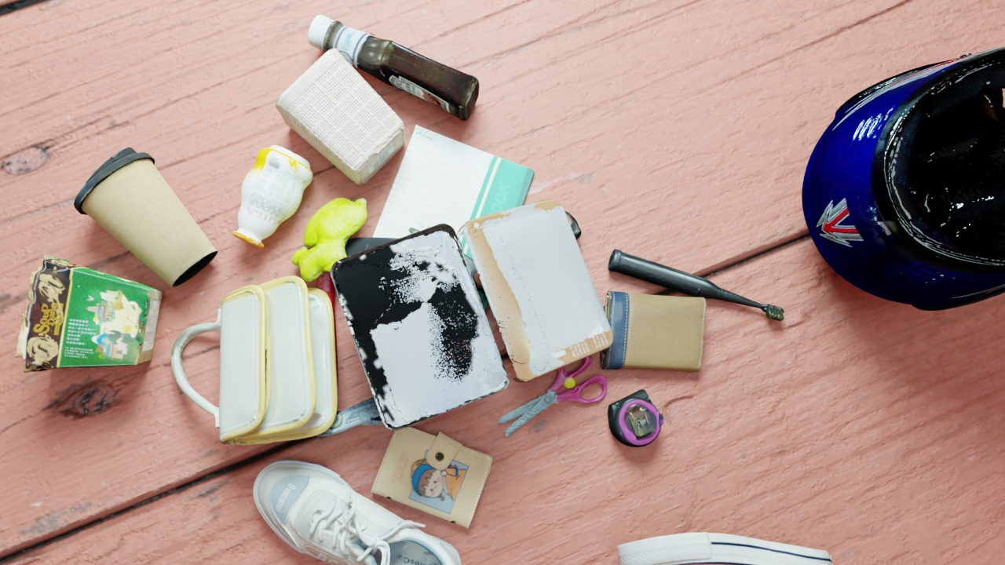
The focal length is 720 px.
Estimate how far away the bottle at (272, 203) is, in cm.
78.5
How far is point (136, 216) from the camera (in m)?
0.718
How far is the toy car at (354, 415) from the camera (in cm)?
77.4
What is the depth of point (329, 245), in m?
0.773
